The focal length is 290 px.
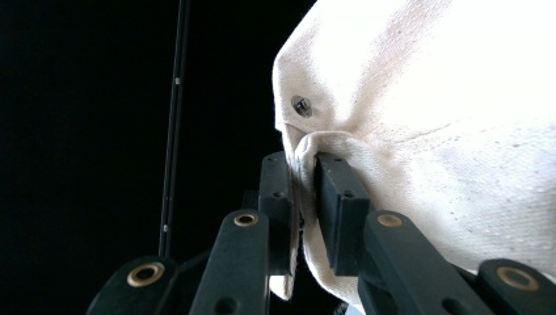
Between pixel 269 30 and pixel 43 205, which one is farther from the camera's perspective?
pixel 269 30

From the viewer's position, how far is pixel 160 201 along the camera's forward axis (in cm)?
109.5

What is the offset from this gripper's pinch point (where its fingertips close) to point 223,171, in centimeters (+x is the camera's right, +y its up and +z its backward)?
(-23.0, -5.1, -105.8)

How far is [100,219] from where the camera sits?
41.07 inches

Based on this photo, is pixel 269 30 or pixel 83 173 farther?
pixel 269 30

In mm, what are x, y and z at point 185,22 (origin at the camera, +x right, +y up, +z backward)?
(-347, 506, -1070)

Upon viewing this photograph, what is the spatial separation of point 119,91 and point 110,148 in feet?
0.697

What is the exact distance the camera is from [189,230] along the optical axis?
1.135 meters

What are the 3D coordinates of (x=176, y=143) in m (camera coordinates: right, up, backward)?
(-0.387, 0.052, -1.091)

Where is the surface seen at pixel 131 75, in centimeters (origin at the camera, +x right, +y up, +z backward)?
(-53.1, 29.8, -103.4)

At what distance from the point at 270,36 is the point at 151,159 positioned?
700 millimetres

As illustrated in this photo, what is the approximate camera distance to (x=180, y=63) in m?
1.073

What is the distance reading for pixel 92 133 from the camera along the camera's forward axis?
1013 mm

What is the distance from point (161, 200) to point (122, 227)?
0.172m

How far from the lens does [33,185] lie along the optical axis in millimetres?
979

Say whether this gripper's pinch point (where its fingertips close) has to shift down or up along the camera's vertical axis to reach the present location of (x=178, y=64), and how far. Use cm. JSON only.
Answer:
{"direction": "up", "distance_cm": 35.4}

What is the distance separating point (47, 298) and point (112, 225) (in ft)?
1.084

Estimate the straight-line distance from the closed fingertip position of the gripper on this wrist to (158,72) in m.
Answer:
1.097

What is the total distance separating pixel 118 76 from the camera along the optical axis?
102.1 centimetres

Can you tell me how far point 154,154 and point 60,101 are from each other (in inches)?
13.75

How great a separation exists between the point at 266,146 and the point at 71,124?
0.720 metres

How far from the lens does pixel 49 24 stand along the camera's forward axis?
0.950 meters

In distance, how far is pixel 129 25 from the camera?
40.07 inches

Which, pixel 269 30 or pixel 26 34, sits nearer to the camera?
pixel 26 34
